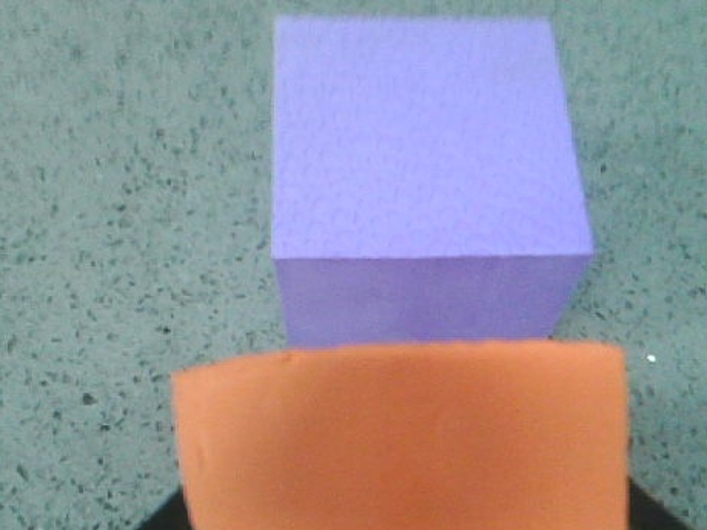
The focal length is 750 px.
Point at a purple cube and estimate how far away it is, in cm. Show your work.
Pixel: (430, 211)
Opposite edges: (273, 181), (579, 181)
Apparent size = 579 - 273 = 306 px
Actual size ≈ 5.9 cm
Depth = focal length × actual size / apparent size = 750 × 5.9 / 306 = 14.5 cm
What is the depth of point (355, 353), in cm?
8.5
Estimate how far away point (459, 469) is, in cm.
8.5
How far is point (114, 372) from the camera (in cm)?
18.9
